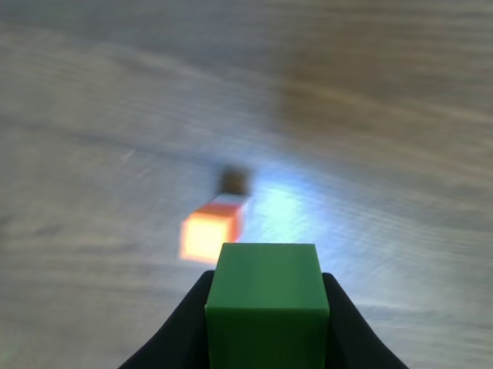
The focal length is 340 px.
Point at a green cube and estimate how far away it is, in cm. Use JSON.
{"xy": [268, 303], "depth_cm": 7.7}
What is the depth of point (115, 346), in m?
0.319
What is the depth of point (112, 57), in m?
0.272
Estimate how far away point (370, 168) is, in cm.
26.3
